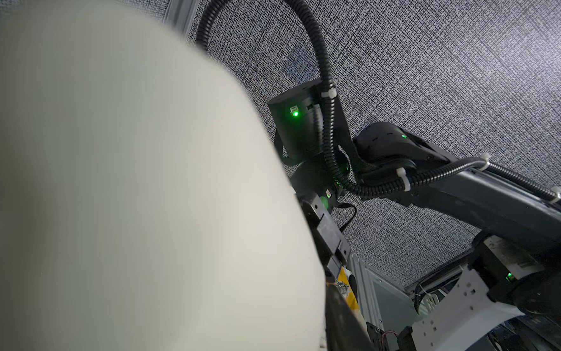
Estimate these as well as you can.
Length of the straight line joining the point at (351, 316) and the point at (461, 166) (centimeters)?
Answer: 22.1 cm.
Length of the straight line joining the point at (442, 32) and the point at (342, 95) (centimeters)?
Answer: 21.6 cm.
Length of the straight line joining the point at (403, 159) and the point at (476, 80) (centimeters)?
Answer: 41.3 cm.
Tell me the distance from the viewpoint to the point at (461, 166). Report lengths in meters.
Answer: 0.211 m.
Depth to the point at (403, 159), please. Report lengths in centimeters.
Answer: 21.8 cm.
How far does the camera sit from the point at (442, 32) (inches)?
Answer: 16.5 in.
